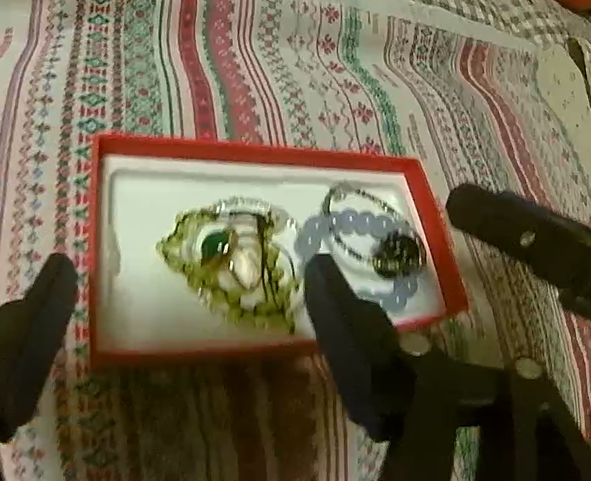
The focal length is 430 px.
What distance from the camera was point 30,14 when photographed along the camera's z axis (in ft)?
0.728

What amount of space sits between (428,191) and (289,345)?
124mm

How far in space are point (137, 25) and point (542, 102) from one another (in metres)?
0.489

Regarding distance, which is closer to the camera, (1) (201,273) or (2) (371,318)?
(2) (371,318)

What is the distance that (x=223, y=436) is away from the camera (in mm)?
184

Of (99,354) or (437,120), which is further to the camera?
(437,120)

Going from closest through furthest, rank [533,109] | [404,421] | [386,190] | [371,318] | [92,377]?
[404,421] < [371,318] < [92,377] < [386,190] < [533,109]

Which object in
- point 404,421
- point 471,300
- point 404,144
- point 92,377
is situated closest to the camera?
point 404,421

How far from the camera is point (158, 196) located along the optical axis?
180 mm

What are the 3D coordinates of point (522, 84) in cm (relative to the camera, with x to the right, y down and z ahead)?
(30.6, -17.6, 47.0)

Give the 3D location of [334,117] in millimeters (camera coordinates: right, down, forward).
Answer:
(30, -86, 296)

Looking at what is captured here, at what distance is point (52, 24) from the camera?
232mm

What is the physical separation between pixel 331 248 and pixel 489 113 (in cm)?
28.7

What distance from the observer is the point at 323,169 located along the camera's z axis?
0.219m

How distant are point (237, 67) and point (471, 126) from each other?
0.222 m

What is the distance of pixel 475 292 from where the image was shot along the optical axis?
0.288 m

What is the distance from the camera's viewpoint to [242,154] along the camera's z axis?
0.192m

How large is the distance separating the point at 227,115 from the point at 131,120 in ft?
0.202

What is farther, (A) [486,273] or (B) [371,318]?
(A) [486,273]

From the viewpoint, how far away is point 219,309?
0.172m

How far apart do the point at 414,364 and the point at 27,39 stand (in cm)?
29.6

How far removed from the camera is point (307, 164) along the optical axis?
21.2 centimetres

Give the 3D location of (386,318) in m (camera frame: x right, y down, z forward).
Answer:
(0.021, 0.018, 0.094)
